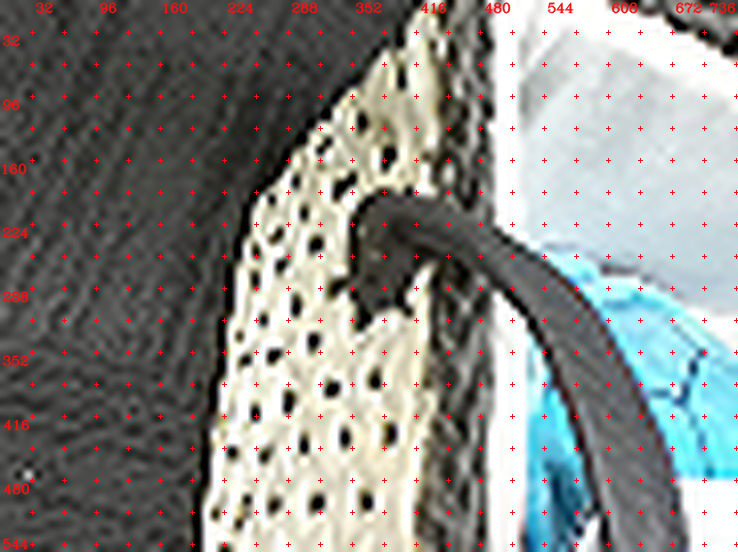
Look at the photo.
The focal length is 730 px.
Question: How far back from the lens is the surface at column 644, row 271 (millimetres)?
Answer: ~345 mm

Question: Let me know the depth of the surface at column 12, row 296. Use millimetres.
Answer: ~281 mm

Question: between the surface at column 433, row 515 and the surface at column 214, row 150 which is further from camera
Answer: the surface at column 214, row 150

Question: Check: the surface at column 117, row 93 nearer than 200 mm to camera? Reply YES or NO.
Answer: NO

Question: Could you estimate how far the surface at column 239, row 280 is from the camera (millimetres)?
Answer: ~299 mm

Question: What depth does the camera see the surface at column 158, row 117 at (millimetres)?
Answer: ~323 mm

